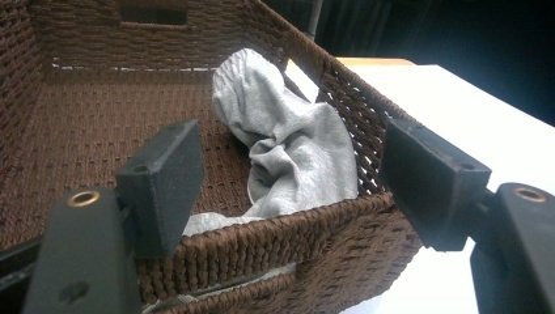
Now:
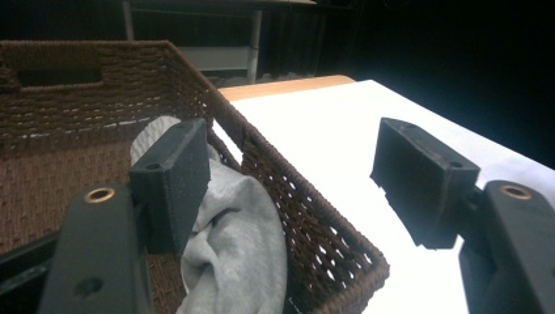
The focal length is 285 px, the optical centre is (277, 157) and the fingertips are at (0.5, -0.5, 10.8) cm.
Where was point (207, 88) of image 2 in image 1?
[287, 30]
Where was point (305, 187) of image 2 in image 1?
[390, 106]
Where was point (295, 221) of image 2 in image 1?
[370, 147]
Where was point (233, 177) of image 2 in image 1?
[310, 103]
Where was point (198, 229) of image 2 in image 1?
[274, 144]
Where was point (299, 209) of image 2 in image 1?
[377, 132]
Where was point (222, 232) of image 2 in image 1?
[296, 150]
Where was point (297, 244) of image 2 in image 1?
[373, 164]
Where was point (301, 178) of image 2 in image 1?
[386, 99]
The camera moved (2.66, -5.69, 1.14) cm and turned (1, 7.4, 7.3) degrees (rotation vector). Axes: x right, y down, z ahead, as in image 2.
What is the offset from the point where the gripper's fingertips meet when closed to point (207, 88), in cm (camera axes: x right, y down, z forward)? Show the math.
Same point in image 1: (287, 30)
Lens distortion: small
Corrected for the turn = (287, 30) rotated by (-1, -7.4, -7.3) degrees = (234, 37)
Shift in y = 37 - 88 = -51 px
Pixels from centre = 37 - 157 = -120 px
Depth = (focal length * move down - pixels from centre * move ahead) / shift = (285 * (-5.69) - (-120) * 1.14) / (-51) = (-1621.65 - (-136.8)) / (-51) = -1484.85 / (-51) = 29.1 cm
Right of the camera = (x - centre x) * depth / focal length = (207 - 277) * 29.1 / 285 = -7.1 cm
Down from the camera = (y - centre y) * depth / focal length = (88 - 157) * 29.1 / 285 = -7.0 cm
From the fingertips = (right, down, depth) - fingertips = (-7.1, -7.0, 29.1) - (0.5, -0.5, 10.8) = (-7.6, -6.5, 18.3) cm
Between the fingers? no
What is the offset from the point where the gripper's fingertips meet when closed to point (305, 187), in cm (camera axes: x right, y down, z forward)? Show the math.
Same point in image 1: (390, 106)
Lens distortion: small
Corrected for the turn = (390, 106) rotated by (-1, -7.4, -7.3) degrees = (342, 102)
Shift in y = 102 - 187 = -85 px
Pixels from centre = 102 - 157 = -55 px
Depth = (focal length * move down - pixels from centre * move ahead) / shift = (285 * (-5.69) - (-55) * 1.14) / (-85) = (-1621.65 - (-62.7)) / (-85) = -1558.95 / (-85) = 18.3 cm
Right of the camera = (x - centre x) * depth / focal length = (305 - 277) * 18.3 / 285 = 1.8 cm
Down from the camera = (y - centre y) * depth / focal length = (187 - 157) * 18.3 / 285 = 1.9 cm
From the fingertips = (right, down, depth) - fingertips = (1.8, 1.9, 18.3) - (0.5, -0.5, 10.8) = (1.3, 2.4, 7.5) cm
Between the fingers? no
